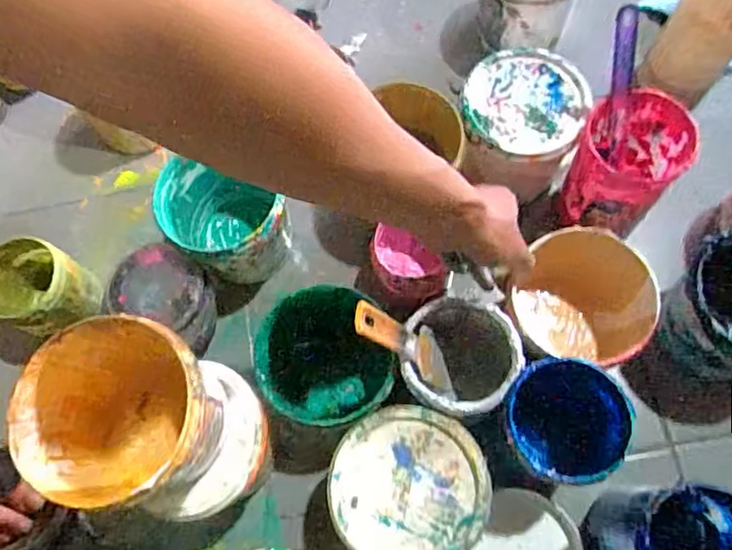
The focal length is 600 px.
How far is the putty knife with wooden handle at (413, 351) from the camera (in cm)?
51.5
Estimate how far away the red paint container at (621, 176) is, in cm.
58.7
